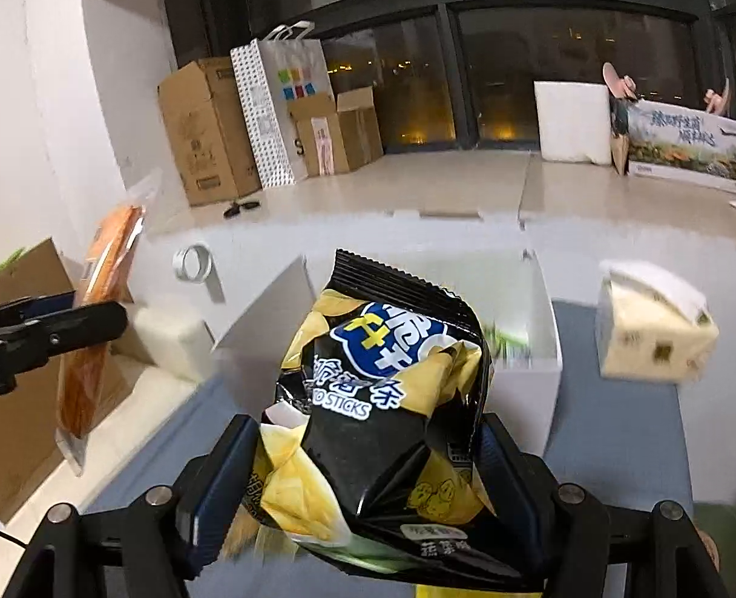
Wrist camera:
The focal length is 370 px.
(1) So how far away from us is the spot at pixel column 486, row 34 in this picture in inches? A rough figure will do.
Solution: about 29 inches
(2) So how far away from us is the spot at pixel column 567, row 286 in this picture in inches? A rough figure will do.
Solution: about 18 inches
(3) So how far away from us is the spot at pixel column 91, row 123 in this picture in inches? A rough figure will do.
Solution: about 28 inches
(4) So how far away from us is the spot at pixel column 387, row 22 in this picture in inches? A rough figure will do.
Solution: about 32 inches
